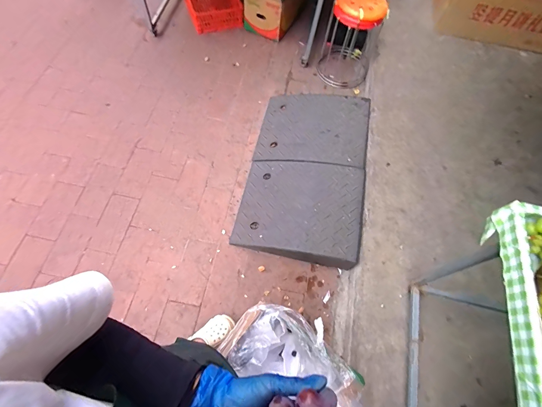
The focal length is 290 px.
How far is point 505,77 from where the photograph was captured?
65.16 inches

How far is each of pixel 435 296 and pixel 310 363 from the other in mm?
615

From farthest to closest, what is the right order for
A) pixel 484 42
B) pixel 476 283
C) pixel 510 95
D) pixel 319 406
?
pixel 484 42
pixel 510 95
pixel 476 283
pixel 319 406

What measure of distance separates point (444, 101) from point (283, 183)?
1031 mm

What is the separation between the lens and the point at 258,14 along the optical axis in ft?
6.376

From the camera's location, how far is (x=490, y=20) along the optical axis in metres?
1.799

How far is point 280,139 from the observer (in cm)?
163.6

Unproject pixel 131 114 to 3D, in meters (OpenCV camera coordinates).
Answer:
(-0.814, -0.522, 1.715)

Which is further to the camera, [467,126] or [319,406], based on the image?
[467,126]

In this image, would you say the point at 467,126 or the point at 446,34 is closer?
the point at 467,126

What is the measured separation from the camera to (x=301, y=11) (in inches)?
84.80

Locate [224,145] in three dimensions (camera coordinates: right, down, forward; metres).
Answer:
(-0.267, -0.330, 1.674)

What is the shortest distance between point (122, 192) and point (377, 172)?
1289 millimetres

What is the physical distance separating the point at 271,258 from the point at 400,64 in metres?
1.446

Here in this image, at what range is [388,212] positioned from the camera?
1.382 metres

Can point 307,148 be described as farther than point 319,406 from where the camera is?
Yes

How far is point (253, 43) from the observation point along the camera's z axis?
2.020 meters

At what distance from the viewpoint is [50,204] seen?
1437 millimetres

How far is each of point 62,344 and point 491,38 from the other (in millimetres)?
2537

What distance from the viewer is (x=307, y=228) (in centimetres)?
135.1

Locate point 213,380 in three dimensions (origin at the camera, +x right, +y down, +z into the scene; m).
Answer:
(-0.060, 0.185, 0.308)

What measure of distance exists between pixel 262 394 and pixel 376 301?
1068 mm

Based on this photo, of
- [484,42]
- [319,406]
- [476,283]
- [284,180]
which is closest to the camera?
[319,406]
